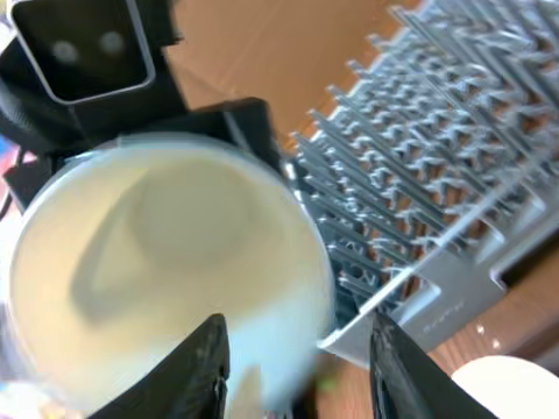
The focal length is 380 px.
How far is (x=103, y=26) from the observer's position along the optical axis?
0.488ft

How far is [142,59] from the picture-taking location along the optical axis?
0.161 m

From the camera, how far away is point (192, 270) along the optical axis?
13.6 cm

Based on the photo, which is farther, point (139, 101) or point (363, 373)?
point (363, 373)

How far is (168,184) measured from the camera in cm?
12.5

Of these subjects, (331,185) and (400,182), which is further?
(331,185)

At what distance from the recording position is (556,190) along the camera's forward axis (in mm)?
285

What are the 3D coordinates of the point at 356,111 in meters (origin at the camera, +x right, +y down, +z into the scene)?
(0.134, -0.170, 0.646)

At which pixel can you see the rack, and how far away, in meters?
[485, 151], 0.418 meters

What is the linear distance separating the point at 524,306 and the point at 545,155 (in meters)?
0.139

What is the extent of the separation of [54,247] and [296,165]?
54.2 centimetres

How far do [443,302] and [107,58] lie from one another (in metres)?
0.323

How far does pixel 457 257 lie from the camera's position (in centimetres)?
31.4

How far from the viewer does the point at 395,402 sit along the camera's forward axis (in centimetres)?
7.8

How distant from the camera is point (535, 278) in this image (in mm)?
325

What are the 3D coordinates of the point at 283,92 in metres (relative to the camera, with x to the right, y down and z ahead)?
(0.010, -0.265, 0.856)

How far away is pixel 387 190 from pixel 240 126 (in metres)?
0.406

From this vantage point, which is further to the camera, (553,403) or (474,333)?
(474,333)
